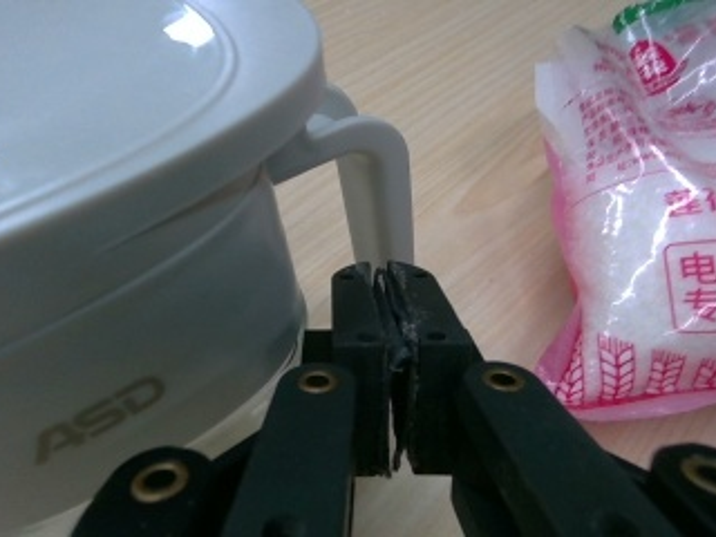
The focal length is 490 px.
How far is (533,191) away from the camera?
0.708ft

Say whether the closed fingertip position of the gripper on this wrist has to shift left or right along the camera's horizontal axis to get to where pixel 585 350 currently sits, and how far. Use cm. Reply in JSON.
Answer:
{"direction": "right", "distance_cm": 5.8}

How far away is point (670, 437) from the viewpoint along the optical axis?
14.1cm

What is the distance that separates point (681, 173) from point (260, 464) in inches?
5.72

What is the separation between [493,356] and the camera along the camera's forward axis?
0.531 ft

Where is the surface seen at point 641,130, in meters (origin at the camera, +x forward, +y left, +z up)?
(0.154, -0.088, 0.043)

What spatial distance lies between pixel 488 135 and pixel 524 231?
0.230ft

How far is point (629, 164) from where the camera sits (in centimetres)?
15.1

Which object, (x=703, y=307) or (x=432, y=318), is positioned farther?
(x=703, y=307)

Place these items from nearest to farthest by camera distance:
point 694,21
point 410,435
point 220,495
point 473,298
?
point 220,495 < point 410,435 < point 473,298 < point 694,21

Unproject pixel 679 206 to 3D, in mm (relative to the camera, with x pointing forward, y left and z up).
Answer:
(137, -89, 17)

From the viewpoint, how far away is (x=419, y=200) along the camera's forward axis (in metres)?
0.216

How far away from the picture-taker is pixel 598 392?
5.36 inches

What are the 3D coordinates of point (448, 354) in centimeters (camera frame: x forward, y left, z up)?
(7.8, -1.4, -1.4)

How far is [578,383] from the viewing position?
0.449 ft

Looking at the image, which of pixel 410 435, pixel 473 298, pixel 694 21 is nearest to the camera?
pixel 410 435

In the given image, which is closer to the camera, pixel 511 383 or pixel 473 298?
pixel 511 383

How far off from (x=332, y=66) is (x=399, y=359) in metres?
0.270

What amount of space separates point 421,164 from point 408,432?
0.172m

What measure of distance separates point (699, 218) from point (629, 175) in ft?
0.077

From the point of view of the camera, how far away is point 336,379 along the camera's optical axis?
0.234 feet

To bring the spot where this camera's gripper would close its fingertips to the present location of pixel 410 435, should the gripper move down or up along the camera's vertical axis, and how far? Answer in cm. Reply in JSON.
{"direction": "down", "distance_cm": 2.0}

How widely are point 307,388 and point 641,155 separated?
0.134 m

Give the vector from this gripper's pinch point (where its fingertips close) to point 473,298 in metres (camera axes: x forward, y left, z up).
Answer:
(0.064, -0.036, -0.003)

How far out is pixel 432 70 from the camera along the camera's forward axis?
0.296 m

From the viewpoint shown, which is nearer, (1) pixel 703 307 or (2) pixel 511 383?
(2) pixel 511 383

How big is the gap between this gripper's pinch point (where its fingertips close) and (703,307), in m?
0.086
